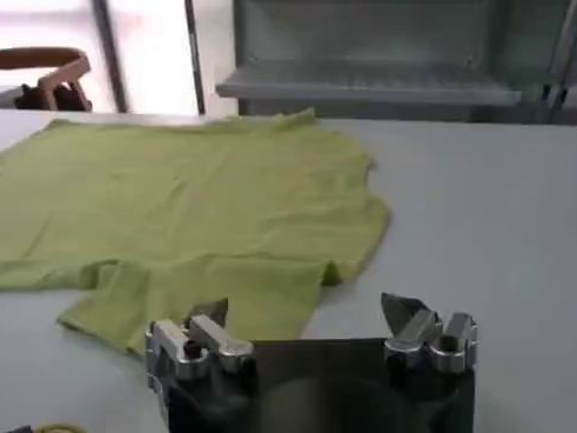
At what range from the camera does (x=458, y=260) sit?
324 mm

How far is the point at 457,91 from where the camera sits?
3.682 feet

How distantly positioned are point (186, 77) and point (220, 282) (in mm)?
1721

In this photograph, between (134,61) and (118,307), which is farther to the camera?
(134,61)

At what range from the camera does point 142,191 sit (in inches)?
17.54

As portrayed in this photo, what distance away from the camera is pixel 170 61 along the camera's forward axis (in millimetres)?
1798

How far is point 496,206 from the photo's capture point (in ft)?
1.314

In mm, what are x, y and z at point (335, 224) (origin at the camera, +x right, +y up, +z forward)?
(45, -7, 372)

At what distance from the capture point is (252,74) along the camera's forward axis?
130.2cm

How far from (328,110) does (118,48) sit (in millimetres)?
1052

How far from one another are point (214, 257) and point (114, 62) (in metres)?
1.851

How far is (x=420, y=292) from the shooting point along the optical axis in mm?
291

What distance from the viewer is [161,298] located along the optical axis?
0.285 metres

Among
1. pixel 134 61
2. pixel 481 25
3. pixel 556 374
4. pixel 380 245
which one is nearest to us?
pixel 556 374

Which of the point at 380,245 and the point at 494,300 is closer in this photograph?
the point at 494,300

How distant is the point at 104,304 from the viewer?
27.8 cm

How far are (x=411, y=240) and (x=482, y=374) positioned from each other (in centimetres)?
14.4

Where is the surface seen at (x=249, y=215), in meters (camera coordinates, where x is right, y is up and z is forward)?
(-0.038, 0.000, 0.389)

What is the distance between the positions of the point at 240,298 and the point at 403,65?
1.315 metres

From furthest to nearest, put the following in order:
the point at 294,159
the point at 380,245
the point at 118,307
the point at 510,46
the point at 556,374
the point at 510,46
the point at 294,159
the point at 380,245
the point at 118,307
the point at 556,374

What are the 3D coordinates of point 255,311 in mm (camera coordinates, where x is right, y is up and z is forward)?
(-23, -67, 275)

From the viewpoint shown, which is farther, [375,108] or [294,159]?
[375,108]

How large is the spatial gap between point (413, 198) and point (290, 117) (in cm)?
30.6
